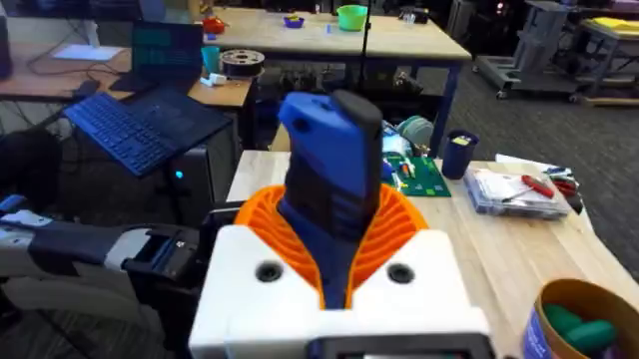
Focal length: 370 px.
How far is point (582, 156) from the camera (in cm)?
271.2
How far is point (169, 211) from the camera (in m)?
2.014
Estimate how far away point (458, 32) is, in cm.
460.0
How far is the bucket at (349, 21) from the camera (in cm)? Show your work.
Physical span: about 17.6 cm
Edges: (338, 18), (365, 18)
Span in the image = 365 - 338 = 27 px
Depth = focal length * physical span / span in the image = 370 * 17.6 / 27 = 241.2 cm
